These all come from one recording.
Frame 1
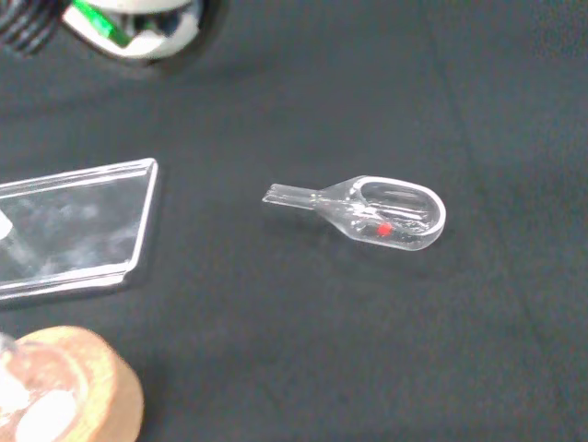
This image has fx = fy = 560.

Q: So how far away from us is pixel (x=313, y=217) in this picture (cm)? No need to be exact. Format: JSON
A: {"result_cm": 33}
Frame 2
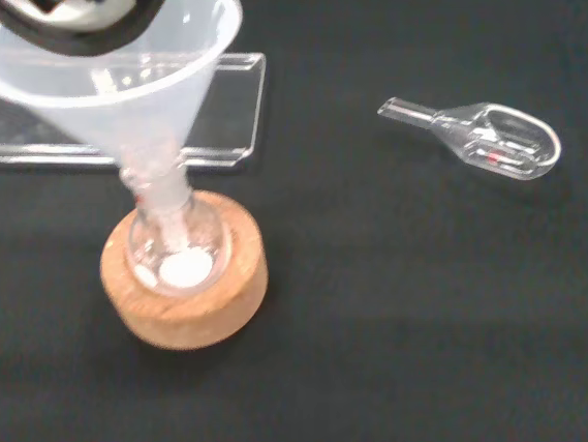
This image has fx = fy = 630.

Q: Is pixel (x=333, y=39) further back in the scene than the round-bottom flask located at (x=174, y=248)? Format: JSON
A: {"result": true}
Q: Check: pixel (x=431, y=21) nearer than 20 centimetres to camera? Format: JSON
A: {"result": false}
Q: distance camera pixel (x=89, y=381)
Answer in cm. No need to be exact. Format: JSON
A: {"result_cm": 30}
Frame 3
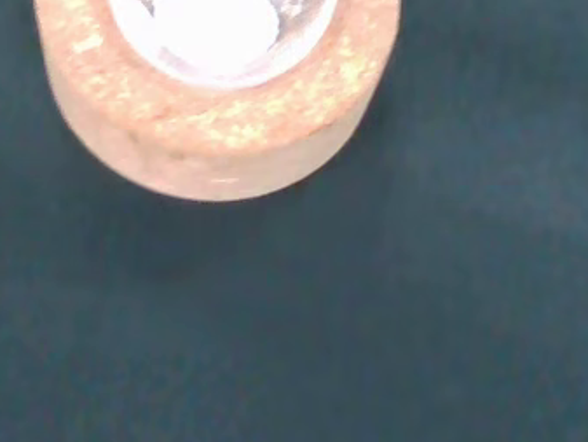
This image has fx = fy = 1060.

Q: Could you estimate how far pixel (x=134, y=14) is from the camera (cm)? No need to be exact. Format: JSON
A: {"result_cm": 22}
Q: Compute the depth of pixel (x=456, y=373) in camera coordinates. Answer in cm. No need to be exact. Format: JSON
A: {"result_cm": 24}
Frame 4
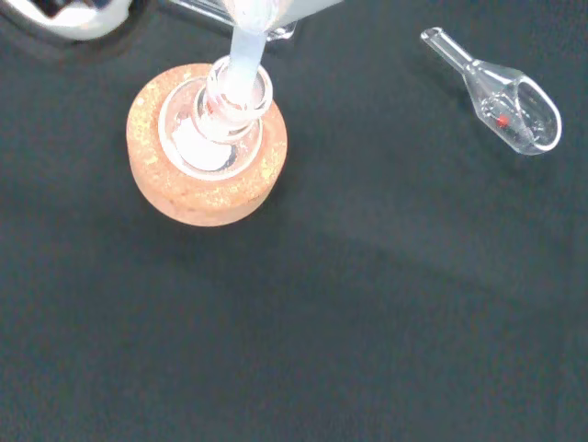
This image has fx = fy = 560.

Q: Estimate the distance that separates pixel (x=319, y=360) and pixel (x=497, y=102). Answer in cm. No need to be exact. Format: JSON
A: {"result_cm": 19}
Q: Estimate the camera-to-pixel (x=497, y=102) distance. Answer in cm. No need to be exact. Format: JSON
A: {"result_cm": 35}
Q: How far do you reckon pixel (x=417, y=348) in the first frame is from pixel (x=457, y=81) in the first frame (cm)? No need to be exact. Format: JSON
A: {"result_cm": 21}
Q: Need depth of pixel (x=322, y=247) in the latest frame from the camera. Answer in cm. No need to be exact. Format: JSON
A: {"result_cm": 31}
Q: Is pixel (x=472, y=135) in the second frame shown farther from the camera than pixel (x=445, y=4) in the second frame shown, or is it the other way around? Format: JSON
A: {"result": "pixel (x=445, y=4) in the second frame shown"}
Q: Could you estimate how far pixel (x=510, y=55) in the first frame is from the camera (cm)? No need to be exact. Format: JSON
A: {"result_cm": 40}
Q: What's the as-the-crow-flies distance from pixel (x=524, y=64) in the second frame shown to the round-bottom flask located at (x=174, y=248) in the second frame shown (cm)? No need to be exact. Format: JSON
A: {"result_cm": 28}
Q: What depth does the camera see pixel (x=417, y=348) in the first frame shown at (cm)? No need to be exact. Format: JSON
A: {"result_cm": 27}
